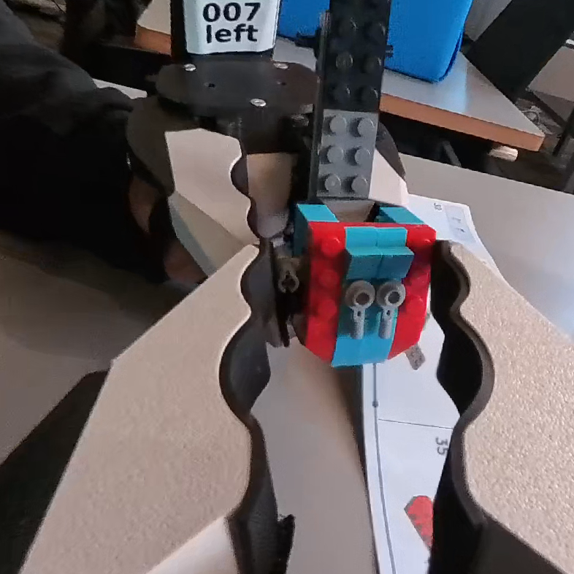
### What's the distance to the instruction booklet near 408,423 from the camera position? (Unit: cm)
Roughly 27.8 cm

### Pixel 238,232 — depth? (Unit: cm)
Roughly 17.6 cm

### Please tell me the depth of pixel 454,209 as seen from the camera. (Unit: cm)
Roughly 51.1 cm

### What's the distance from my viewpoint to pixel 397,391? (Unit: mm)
Roughly 287 mm

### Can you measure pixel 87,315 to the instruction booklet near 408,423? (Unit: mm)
Roughly 165 mm

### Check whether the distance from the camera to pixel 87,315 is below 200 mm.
No

